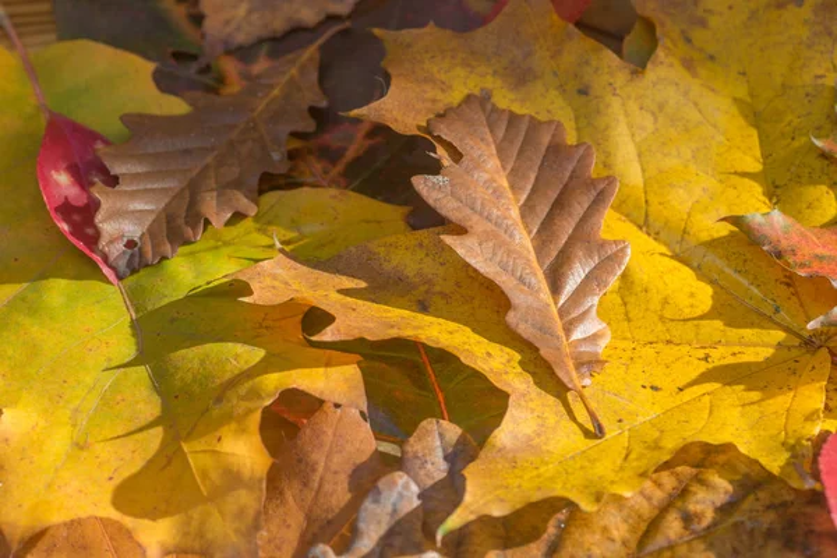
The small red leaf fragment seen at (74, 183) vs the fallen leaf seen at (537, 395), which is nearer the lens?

the fallen leaf

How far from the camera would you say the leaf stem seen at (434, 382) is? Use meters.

0.404 meters

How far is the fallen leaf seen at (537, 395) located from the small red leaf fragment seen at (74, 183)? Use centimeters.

18.0 centimeters

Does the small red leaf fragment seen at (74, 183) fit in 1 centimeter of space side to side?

no

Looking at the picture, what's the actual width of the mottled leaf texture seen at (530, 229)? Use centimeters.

5.0 centimeters

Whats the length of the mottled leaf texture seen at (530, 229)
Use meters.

0.110 meters

